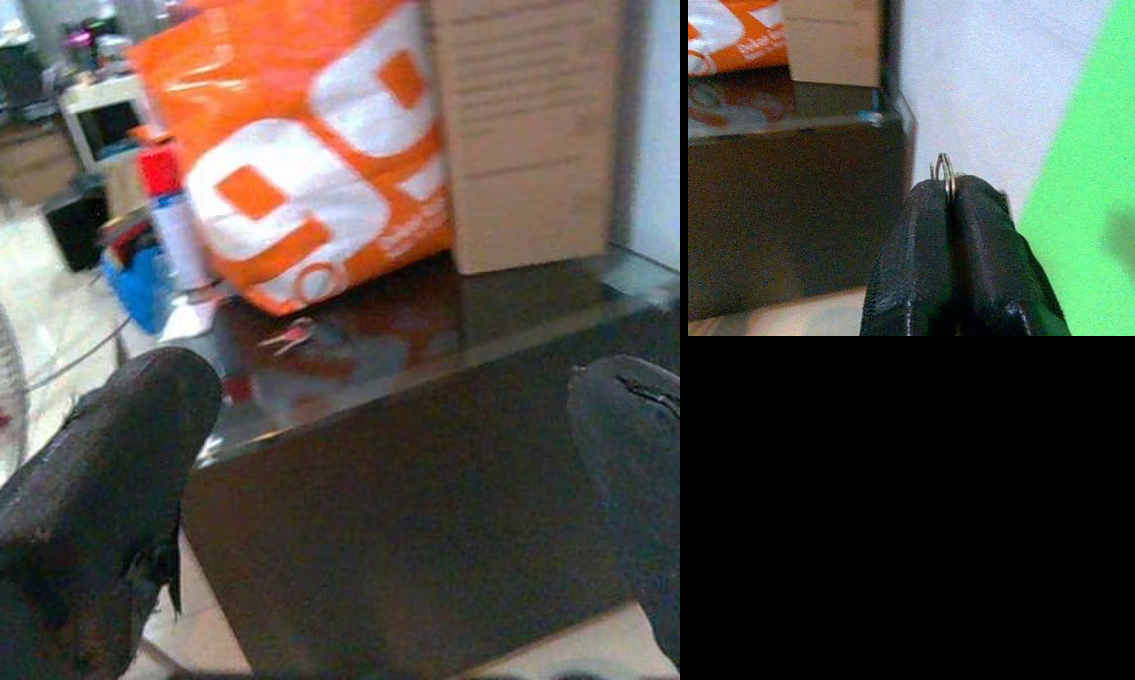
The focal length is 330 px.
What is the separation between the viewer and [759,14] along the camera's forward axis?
1.819ft

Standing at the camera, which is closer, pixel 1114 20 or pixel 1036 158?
pixel 1114 20

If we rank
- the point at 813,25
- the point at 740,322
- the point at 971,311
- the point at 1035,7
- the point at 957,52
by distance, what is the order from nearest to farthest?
the point at 971,311
the point at 1035,7
the point at 957,52
the point at 813,25
the point at 740,322

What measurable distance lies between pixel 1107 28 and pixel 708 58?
0.631 metres

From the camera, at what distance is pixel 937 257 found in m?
0.063

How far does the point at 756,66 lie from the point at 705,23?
102 mm

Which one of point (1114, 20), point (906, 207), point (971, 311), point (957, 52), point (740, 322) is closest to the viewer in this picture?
point (971, 311)

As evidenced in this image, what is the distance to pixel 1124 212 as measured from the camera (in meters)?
0.158

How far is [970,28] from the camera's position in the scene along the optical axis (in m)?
0.318

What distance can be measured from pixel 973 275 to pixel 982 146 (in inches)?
10.60

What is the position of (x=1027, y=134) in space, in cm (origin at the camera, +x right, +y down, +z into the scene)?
(8.6, -2.5, 24.3)

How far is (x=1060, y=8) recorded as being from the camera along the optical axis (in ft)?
0.627

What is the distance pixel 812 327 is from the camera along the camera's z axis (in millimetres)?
835

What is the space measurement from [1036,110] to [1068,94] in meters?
0.034

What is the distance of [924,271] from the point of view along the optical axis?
60 millimetres

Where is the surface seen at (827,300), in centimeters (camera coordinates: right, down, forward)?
(-21.5, 33.9, 86.6)

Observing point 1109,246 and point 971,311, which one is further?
point 1109,246

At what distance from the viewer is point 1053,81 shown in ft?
0.680

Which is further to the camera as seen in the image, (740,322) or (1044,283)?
(740,322)

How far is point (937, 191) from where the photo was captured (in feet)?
0.275

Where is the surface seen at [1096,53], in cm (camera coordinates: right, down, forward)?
(9.6, -5.9, 16.7)

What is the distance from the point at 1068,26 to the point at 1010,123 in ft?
0.298

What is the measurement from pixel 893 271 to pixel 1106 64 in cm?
15.9
